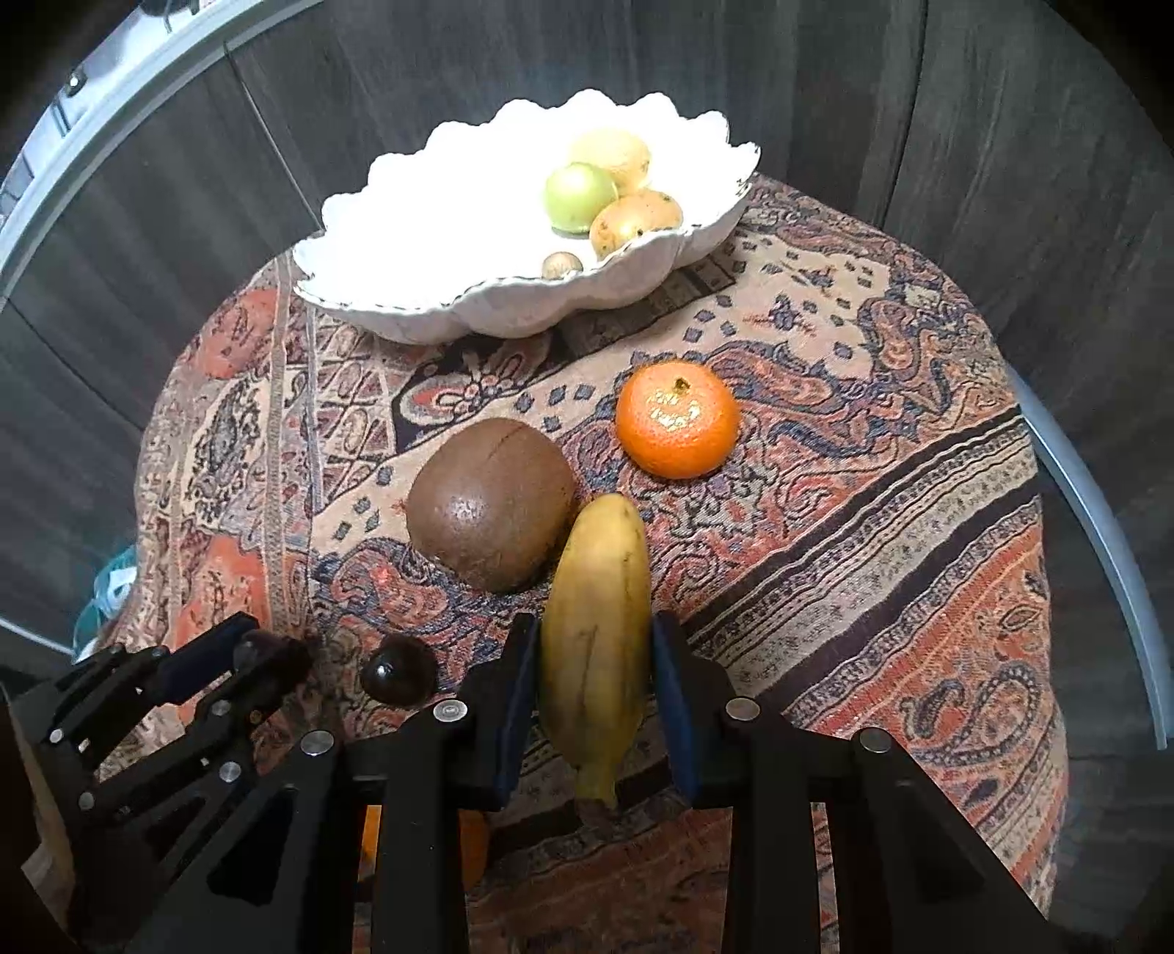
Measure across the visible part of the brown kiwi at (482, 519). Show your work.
True size ~ 5.5 cm
Edge pixels: (450, 570), (539, 431)
Size in pixels = sqrt((539 - 450)**2 + (570 - 431)**2) = 165 px
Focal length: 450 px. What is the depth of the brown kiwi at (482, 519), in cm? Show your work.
Depth = focal length * true size / size in pixels = 450 * 5.5 / 165 = 15.0 cm
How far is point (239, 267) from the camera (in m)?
0.359
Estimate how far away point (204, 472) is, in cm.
22.4
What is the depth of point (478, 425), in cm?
15.5
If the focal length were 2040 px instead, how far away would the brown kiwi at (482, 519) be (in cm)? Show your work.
Depth = focal length * true size / size in pixels = 2040 * 5.5 / 165 = 68.0 cm
